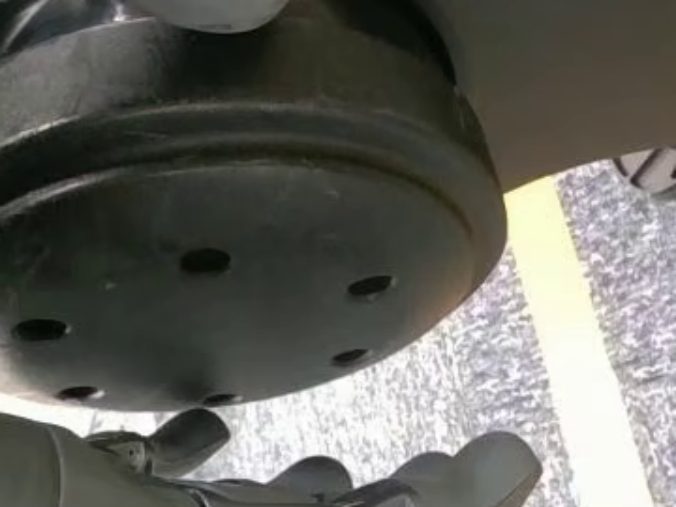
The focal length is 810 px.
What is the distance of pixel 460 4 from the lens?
0.621ft

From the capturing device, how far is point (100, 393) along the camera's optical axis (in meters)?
0.20

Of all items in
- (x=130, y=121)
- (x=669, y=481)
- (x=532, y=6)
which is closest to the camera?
(x=130, y=121)

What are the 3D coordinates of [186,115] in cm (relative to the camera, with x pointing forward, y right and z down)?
(13.5, -2.5, -2.3)

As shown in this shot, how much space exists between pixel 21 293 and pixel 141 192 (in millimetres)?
37

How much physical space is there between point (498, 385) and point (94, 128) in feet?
2.68

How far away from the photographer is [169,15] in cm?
13.9

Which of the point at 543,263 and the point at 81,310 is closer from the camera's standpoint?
the point at 81,310

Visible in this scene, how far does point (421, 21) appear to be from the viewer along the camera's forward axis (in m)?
0.19

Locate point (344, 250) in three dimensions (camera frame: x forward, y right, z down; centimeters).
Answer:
(16.8, 0.1, -0.1)

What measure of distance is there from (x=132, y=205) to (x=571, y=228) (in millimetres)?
784

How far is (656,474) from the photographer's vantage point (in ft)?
2.57

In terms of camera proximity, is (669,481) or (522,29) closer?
(522,29)

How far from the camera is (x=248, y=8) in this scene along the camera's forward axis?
0.14 meters

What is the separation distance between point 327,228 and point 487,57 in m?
0.08

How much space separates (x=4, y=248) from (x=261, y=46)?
59 millimetres

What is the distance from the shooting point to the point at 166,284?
162 millimetres

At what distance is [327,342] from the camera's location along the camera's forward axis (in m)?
0.20

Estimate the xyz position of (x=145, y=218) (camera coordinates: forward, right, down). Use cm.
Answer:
(14.4, -3.5, -0.6)

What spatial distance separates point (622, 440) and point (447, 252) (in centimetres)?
70.3

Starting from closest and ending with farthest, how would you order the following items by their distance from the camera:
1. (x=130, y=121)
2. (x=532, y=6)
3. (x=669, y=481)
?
1. (x=130, y=121)
2. (x=532, y=6)
3. (x=669, y=481)

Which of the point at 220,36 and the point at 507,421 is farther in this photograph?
the point at 507,421

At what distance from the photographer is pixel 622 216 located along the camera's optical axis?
840 millimetres
